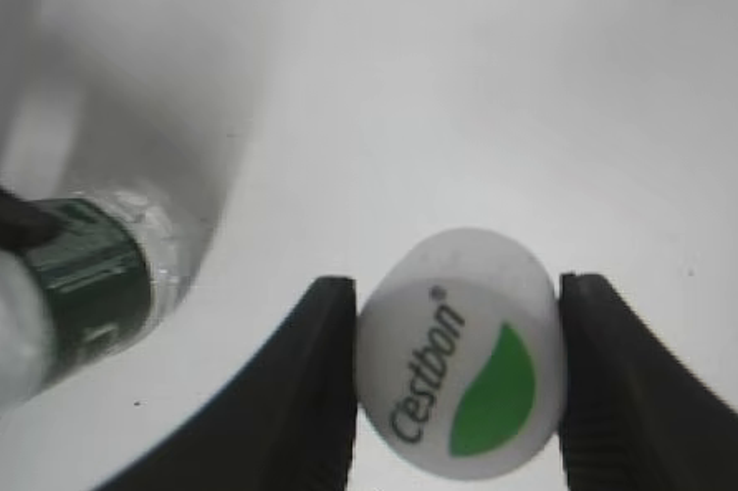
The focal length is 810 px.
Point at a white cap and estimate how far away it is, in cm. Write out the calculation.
Location: (459, 349)
Edge pixels: (460, 230), (460, 478)
Size in the image = 478 - 230 = 248 px
Actual size ≈ 3.5 cm
Distance from the camera = focal length × actual size / size in the image = 810 × 3.5 / 248 = 11.4 cm
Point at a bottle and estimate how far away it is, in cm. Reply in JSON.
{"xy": [32, 316], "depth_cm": 22.3}
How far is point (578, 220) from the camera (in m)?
0.271
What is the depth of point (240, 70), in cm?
28.8
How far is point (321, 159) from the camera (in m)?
0.286
